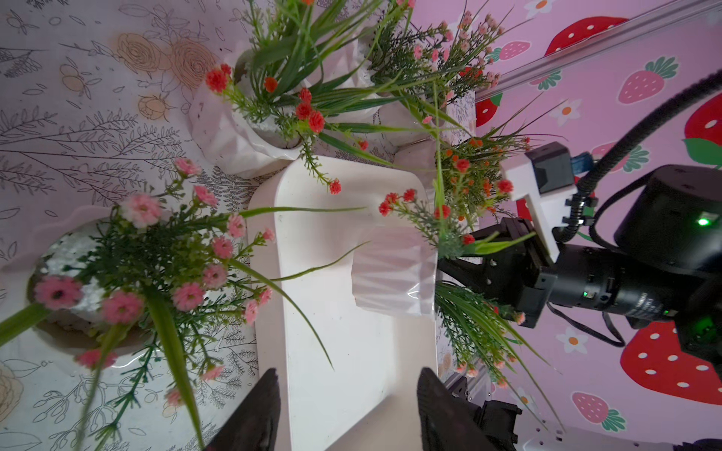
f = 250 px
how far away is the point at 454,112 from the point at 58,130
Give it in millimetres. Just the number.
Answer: 666
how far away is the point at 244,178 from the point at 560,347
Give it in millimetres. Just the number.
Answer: 827
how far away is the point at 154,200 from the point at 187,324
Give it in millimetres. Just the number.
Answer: 56
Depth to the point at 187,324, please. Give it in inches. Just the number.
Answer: 4.5
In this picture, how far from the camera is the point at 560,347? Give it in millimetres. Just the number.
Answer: 652
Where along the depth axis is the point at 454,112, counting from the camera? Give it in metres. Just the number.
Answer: 0.614
